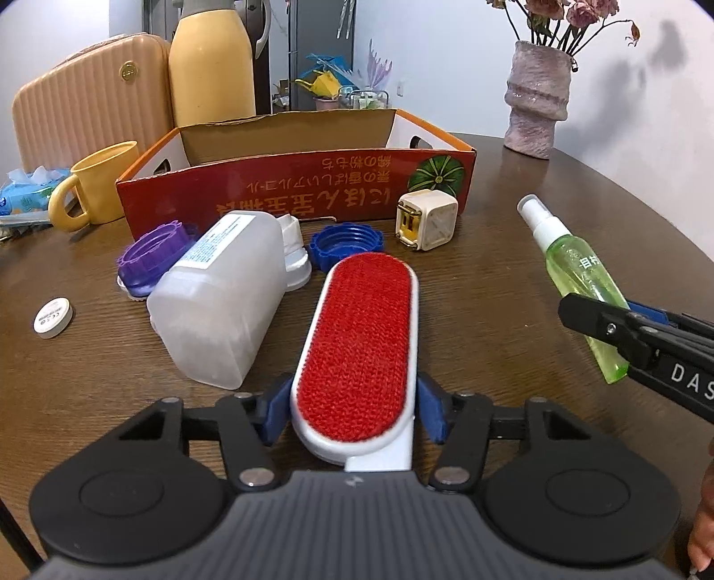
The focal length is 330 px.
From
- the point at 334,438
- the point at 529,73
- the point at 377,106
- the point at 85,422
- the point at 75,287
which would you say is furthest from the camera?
the point at 377,106

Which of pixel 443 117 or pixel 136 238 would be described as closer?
pixel 136 238

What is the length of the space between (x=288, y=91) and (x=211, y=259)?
3.410 metres

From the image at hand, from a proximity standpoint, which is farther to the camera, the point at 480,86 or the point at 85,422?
the point at 480,86

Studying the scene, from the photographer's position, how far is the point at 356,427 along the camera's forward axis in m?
0.115

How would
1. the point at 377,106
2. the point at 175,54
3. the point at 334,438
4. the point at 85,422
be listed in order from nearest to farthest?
the point at 334,438 → the point at 85,422 → the point at 175,54 → the point at 377,106

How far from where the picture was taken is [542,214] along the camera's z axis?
0.607ft

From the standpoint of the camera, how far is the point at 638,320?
10.6 cm

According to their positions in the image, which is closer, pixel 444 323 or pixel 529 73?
pixel 444 323

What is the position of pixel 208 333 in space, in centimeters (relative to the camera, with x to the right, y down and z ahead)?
(-6.6, 1.6, 13.9)

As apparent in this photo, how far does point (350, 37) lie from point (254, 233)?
3.081 meters

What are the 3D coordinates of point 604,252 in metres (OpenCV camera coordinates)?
(0.276, -0.050, 0.292)

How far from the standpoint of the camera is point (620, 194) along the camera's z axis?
47.9cm

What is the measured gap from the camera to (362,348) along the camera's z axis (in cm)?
14.5

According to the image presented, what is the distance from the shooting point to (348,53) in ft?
7.794

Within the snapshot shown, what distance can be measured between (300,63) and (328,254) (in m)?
2.958

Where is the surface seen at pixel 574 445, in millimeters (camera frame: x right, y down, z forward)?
(51, 35, 61)

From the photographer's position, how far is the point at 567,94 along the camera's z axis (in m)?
0.464

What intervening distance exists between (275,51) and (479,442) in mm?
4583

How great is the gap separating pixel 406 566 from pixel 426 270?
227 millimetres

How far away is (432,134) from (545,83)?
0.351m

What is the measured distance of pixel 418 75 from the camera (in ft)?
4.598

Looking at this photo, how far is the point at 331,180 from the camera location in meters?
0.267
